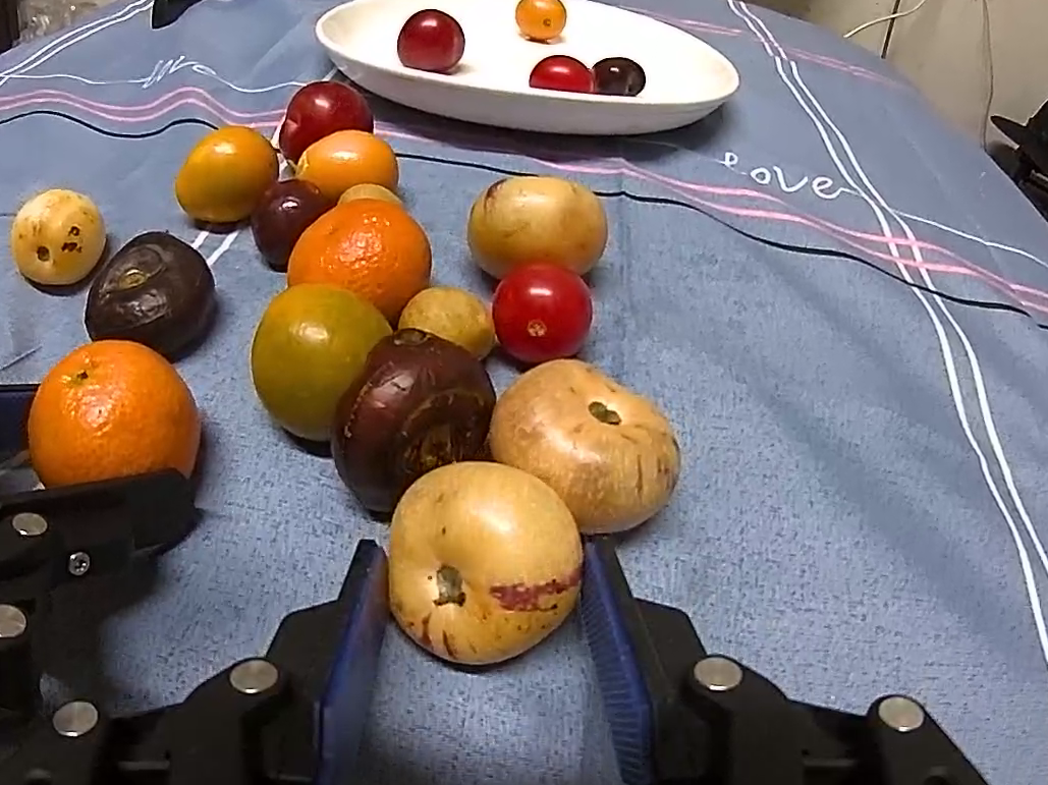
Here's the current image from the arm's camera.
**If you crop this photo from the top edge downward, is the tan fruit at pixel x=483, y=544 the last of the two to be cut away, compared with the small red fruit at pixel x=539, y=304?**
Yes

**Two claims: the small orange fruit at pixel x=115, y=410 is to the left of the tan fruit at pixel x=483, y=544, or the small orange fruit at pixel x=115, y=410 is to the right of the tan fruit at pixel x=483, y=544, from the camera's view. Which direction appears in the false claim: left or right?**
Right

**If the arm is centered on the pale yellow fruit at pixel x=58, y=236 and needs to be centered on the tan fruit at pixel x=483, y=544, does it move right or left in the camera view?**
Right

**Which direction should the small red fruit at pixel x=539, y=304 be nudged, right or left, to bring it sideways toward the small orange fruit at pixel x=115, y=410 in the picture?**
Left

